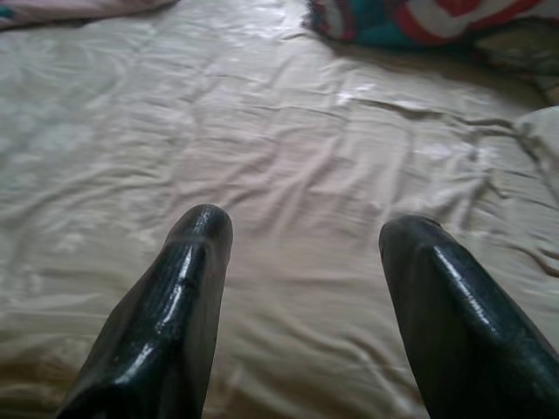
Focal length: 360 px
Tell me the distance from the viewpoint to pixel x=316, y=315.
40.1 centimeters
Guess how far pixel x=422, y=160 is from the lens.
66.0 centimeters
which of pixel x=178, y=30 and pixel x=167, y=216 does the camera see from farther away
pixel x=178, y=30
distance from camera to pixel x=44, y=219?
41.6 centimeters
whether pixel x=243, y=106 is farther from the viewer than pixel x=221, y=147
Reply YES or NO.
YES
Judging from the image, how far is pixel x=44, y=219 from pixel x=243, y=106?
37.9 centimeters
